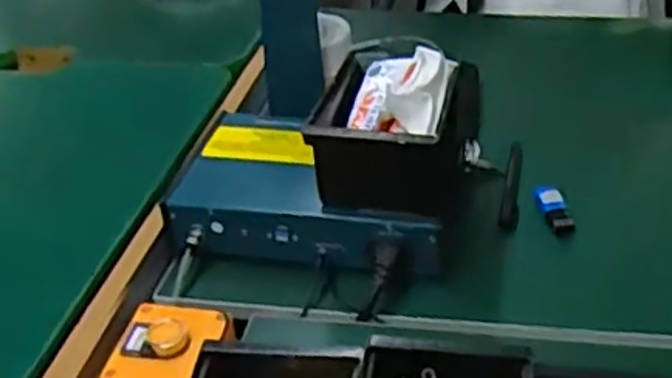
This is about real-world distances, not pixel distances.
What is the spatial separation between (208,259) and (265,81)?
0.812 feet

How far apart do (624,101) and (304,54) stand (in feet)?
1.709

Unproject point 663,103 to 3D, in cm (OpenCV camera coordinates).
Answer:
(43.1, -11.3, 112.3)

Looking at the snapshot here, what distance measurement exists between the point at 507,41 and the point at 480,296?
0.631 meters

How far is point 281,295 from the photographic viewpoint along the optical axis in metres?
0.732

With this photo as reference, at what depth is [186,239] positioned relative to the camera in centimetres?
72.5

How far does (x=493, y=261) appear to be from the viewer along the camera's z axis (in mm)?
708

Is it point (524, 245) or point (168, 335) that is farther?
point (524, 245)

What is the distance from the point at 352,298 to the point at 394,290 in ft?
0.148

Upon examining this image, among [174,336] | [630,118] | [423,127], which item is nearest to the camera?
[174,336]

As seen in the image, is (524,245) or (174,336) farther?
(524,245)

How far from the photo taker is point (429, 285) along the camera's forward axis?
685 millimetres

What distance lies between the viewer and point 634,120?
1.152m

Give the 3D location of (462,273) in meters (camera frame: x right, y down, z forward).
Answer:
(0.102, 0.068, 0.695)

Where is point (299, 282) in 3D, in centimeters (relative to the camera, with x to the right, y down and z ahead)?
(-3.0, 7.9, 73.3)

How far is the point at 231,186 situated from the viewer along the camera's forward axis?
29.43 inches

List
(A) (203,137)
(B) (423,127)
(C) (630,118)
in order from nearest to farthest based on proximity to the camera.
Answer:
(B) (423,127) → (A) (203,137) → (C) (630,118)

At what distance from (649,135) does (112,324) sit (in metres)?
0.780

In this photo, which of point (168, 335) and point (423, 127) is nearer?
point (168, 335)

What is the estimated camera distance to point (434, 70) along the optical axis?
72.5cm

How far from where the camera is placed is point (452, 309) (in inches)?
26.30

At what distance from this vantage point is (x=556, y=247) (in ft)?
2.375

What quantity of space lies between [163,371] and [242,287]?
0.461 feet
